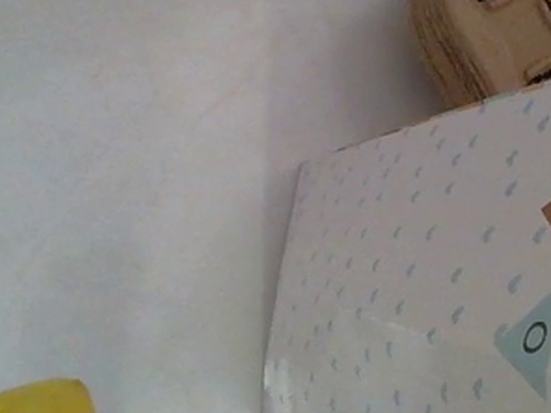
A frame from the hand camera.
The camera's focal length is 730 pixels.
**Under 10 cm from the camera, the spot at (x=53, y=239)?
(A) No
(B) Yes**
(A) No

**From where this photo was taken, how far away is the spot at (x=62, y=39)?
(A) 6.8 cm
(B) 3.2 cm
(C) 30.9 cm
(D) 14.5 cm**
(C) 30.9 cm

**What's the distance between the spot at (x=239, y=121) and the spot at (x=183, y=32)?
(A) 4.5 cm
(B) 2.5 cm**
(A) 4.5 cm

